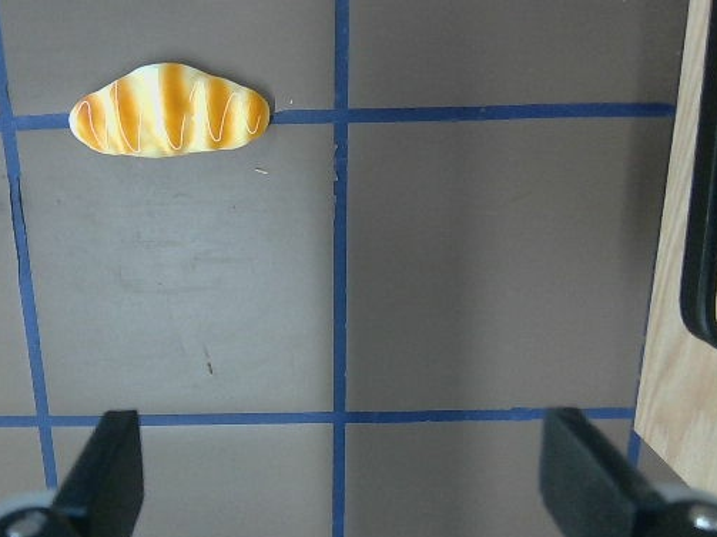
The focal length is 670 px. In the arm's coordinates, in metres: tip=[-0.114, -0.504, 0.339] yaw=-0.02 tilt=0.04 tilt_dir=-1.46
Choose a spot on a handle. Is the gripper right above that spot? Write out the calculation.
Handle: pixel (716, 130)
Going straight down, the gripper lands at: (315, 199)
Error right in the picture ≈ 0.148 m
Error up in the picture ≈ 0.060 m
Picture right, in the arm's axes = (cos(yaw), sin(yaw)) = (cos(-0.02), sin(-0.02)) = (1.000, -0.020)
Picture up, in the arm's axes = (-sin(yaw), cos(yaw)) = (0.020, 1.000)
Move = error right × picture right + error up × picture up = 0.148 × (1.000, -0.020) + 0.060 × (0.020, 1.000) = (0.149, 0.057) m
Target = tip + move = (-0.114, -0.504) + (0.149, 0.057) = (0.035, -0.447) m
Length of the move = √(0.149² + 0.057²) = 0.160 m
Lined up (within 0.02 m)? 0.160 ≥ 0.02, so no
